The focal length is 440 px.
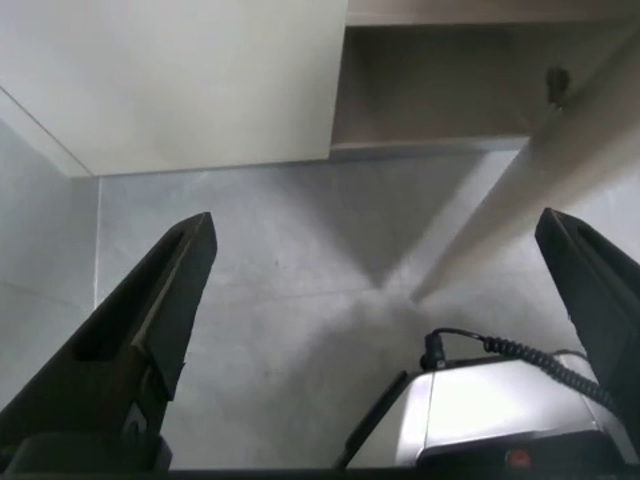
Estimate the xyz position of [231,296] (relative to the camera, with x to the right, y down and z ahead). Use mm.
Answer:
(-161, 103, 807)

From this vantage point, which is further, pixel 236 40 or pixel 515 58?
pixel 515 58

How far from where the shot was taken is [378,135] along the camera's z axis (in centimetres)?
77.4

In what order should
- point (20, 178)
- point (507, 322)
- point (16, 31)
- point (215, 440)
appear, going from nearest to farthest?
point (16, 31) < point (20, 178) < point (215, 440) < point (507, 322)

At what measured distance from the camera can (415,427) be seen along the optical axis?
0.54 metres

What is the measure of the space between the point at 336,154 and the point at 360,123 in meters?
0.10

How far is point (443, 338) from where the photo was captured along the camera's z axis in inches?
24.21

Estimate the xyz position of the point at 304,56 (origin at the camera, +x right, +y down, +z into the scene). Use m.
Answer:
(-0.018, -0.221, 0.531)

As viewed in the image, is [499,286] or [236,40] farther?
[499,286]

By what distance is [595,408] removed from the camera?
21.04 inches

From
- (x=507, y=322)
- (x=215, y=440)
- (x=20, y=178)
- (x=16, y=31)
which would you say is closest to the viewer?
(x=16, y=31)

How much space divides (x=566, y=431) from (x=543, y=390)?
0.06 m

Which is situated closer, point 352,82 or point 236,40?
point 236,40

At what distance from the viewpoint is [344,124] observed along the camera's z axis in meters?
0.78

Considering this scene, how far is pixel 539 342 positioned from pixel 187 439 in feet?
2.15

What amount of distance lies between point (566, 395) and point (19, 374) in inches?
27.45

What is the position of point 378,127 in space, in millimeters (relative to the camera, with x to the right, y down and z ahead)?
(104, -201, 779)

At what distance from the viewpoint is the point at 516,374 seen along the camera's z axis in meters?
0.54

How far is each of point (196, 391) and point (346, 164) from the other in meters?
0.51

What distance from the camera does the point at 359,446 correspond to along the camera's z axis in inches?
21.45

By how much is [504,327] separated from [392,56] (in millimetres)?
557

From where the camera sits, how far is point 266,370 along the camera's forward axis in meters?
0.77

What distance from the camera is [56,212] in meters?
0.69
